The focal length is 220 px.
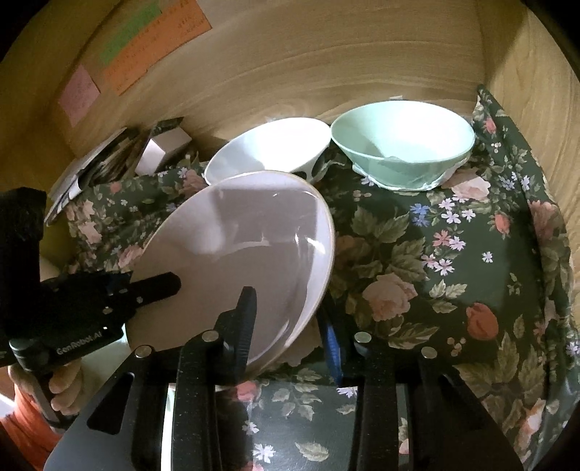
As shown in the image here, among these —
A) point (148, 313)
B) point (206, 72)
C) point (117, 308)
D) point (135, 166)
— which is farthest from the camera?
point (135, 166)

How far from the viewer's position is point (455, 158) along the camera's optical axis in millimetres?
119

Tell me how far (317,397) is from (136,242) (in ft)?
1.052

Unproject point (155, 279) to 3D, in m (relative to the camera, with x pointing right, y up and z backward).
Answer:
(-0.098, -0.032, -0.145)

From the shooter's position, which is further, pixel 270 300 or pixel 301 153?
pixel 301 153

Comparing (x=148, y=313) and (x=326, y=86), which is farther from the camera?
(x=326, y=86)

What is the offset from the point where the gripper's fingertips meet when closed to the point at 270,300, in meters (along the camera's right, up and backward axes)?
(-0.011, -0.004, -0.010)

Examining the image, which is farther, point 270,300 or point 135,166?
point 135,166

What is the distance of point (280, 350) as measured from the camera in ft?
0.252

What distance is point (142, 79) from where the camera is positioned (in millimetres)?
214

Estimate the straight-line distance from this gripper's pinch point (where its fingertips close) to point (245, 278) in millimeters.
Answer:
44

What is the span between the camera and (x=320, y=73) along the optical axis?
0.205 m

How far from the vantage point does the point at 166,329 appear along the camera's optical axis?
132mm

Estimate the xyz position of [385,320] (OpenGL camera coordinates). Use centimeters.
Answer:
(6.3, -5.2, -12.3)

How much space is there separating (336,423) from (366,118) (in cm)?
28.3

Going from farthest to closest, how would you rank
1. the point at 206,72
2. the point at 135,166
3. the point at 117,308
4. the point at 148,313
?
the point at 135,166, the point at 206,72, the point at 148,313, the point at 117,308

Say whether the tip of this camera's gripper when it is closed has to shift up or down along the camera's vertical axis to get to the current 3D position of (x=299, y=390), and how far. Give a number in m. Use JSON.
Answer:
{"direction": "down", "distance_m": 0.053}

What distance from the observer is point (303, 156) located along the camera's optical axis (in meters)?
0.245

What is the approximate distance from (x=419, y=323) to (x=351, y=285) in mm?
55

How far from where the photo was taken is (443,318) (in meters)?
0.106

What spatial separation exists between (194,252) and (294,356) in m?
0.117

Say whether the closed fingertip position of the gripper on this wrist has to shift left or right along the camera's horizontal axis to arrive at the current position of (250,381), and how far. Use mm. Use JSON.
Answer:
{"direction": "left", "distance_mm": 24}

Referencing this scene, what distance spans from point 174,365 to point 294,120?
0.276 metres

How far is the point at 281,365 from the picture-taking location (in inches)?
4.91

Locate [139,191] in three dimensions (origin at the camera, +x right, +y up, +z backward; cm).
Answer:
(-19.9, 6.4, -25.2)

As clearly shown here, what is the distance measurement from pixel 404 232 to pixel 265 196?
0.357 feet

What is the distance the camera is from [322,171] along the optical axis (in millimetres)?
206
